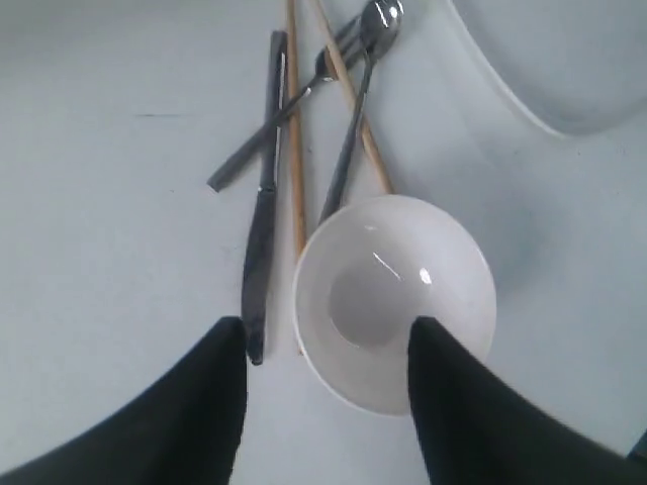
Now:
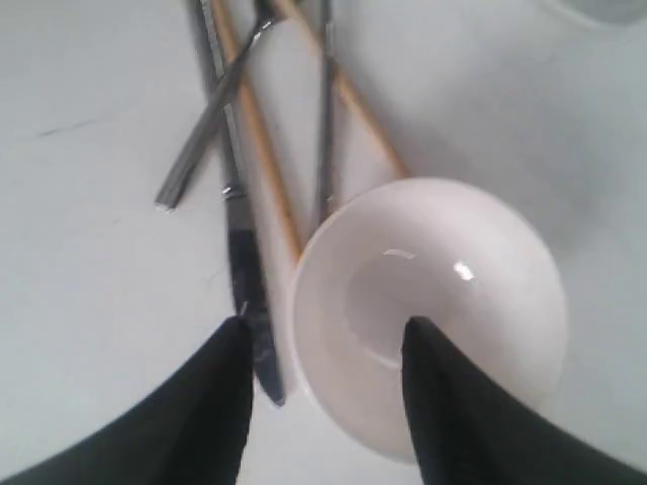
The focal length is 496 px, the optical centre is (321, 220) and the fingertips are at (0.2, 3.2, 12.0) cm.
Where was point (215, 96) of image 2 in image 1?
[272, 119]
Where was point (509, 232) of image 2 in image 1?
[463, 245]
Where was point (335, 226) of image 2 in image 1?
[333, 225]
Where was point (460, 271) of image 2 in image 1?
[423, 275]
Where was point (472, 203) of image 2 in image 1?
[440, 220]
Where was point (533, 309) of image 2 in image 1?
[472, 312]
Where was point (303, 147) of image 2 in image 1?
[325, 168]
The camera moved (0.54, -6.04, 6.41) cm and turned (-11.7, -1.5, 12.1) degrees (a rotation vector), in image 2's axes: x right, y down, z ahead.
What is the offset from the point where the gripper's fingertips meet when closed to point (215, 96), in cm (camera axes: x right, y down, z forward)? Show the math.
In image 1: (272, 119)
Lens distortion: small
Corrected for the turn = (272, 119) rotated by (11.7, 1.5, -12.1) degrees = (250, 21)
Disparity in y = 21 - 96 = -75 px
Pixels from centre = 21 - 220 = -199 px
Depth = (focal length * move down - pixels from centre * move ahead) / disparity = (496 * (-6.04) - (-199) * 6.41) / (-75) = (-2995.84 - (-1275.59)) / (-75) = -1720.25 / (-75) = 22.9 cm
Right of the camera = (x - centre x) * depth / focal length = (215 - 321) * 22.9 / 496 = -4.9 cm
Down from the camera = (y - centre y) * depth / focal length = (96 - 220) * 22.9 / 496 = -5.7 cm
From the fingertips = (right, down, depth) - fingertips = (-4.9, -5.7, 22.9) - (0.2, 3.2, 12.0) = (-5.1, -8.9, 10.9) cm
Between the fingers? no
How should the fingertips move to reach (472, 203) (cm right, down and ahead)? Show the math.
In image 1: (440, 220)
Lens distortion: small
Corrected for the turn = (440, 220) rotated by (11.7, 1.5, -12.1) degrees = (443, 90)
Disparity in y = 90 - 203 = -113 px
Pixels from centre = 90 - 220 = -130 px
Depth = (focal length * move down - pixels from centre * move ahead) / disparity = (496 * (-6.04) - (-130) * 6.41) / (-113) = (-2995.84 - (-833.3)) / (-113) = -2162.54 / (-113) = 19.1 cm
Right of the camera = (x - centre x) * depth / focal length = (472 - 321) * 19.1 / 496 = 5.8 cm
Down from the camera = (y - centre y) * depth / focal length = (203 - 220) * 19.1 / 496 = -0.7 cm
From the fingertips = (right, down, depth) - fingertips = (5.8, -0.7, 19.1) - (0.2, 3.2, 12.0) = (5.6, -3.9, 7.1) cm
Between the fingers? no
